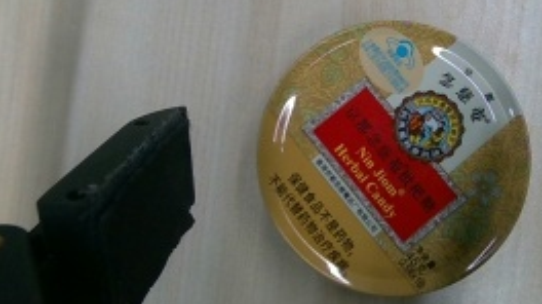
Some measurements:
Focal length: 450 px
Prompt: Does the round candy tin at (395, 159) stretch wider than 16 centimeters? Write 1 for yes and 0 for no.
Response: 0

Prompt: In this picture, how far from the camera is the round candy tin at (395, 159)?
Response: It's roughly 11 centimeters from the lens.

